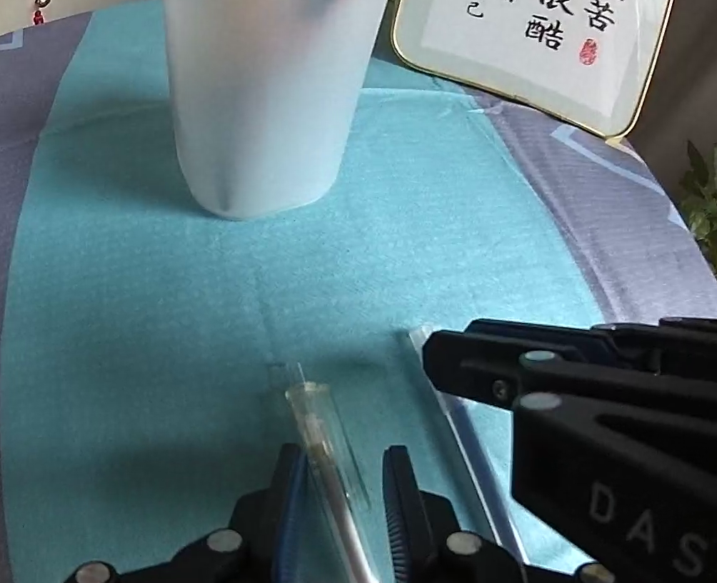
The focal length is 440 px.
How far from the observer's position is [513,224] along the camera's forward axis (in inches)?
7.97

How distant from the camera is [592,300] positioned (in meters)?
0.19

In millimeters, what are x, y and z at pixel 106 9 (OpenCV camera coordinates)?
(-205, -245, 265)

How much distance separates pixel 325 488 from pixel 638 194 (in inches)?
11.00

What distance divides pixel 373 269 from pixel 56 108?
7.90 inches

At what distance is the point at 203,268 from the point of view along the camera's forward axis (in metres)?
0.15

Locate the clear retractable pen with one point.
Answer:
[341, 490]

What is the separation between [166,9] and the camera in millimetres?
105

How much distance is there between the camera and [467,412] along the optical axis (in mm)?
145

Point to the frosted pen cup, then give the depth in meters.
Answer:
(270,97), 0.125 meters

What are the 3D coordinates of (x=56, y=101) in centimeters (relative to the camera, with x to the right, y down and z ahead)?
(-17.2, -11.7, 19.2)

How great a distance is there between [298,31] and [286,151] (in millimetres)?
50

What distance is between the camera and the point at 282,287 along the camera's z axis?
0.16 meters

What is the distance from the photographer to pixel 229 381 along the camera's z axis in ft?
0.44

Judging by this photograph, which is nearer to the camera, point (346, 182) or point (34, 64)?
point (346, 182)

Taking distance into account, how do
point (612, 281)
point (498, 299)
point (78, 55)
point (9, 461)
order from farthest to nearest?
1. point (78, 55)
2. point (612, 281)
3. point (498, 299)
4. point (9, 461)

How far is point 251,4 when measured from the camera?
0.310 feet

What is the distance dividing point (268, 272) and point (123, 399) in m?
0.07

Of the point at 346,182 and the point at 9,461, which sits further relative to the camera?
the point at 346,182
